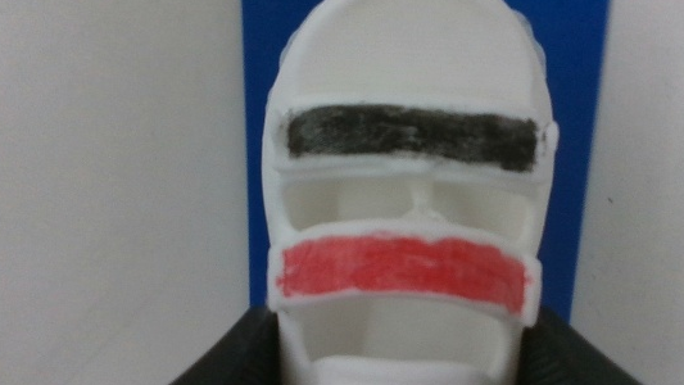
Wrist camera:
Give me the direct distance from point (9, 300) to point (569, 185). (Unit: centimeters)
Around 17.5 centimeters
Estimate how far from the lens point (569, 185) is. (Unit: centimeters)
Around 17.3 centimeters
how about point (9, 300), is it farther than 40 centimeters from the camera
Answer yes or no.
No
